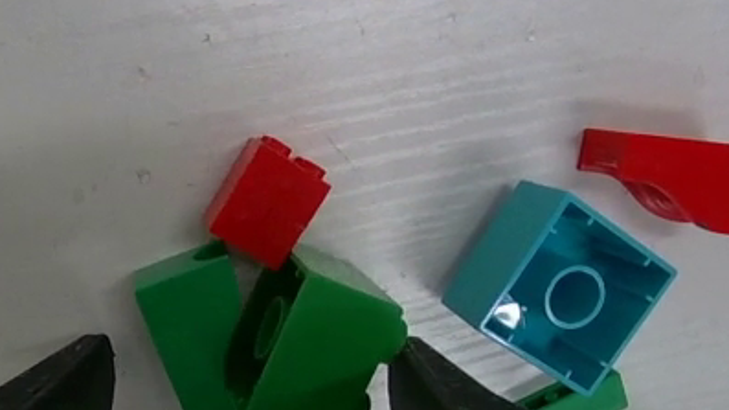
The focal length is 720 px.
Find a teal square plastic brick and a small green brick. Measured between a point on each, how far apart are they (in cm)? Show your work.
Teal square plastic brick: at (555, 282), depth ≈ 14.5 cm
Small green brick: at (188, 295), depth ≈ 13.8 cm
Difference across the image ≈ 7.4 cm
Depth difference = 14.5 − 13.8 = 0.7 cm
Straight-line distance = √(difference across the image² + depth difference²) = √(7.4² + 0.7²) = 7.4 cm
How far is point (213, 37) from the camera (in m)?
0.140
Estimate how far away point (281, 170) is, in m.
0.138
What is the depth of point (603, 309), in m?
0.148
